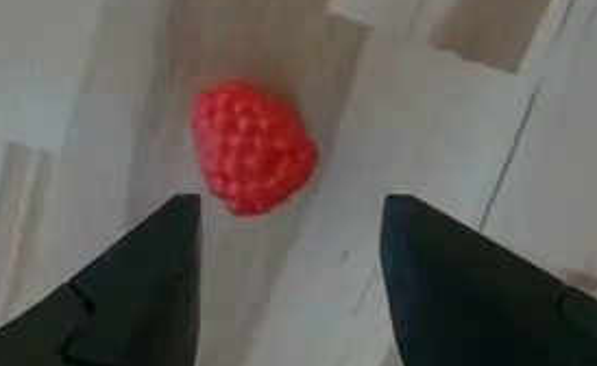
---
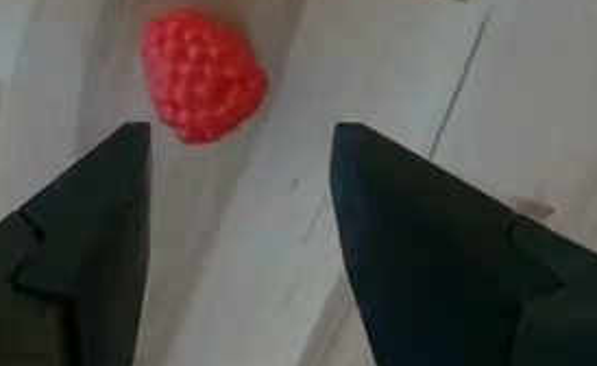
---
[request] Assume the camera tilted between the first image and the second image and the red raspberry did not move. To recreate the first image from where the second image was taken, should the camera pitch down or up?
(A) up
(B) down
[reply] (A)
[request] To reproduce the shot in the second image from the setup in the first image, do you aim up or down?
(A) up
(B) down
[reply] (B)
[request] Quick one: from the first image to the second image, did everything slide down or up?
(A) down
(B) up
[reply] (B)
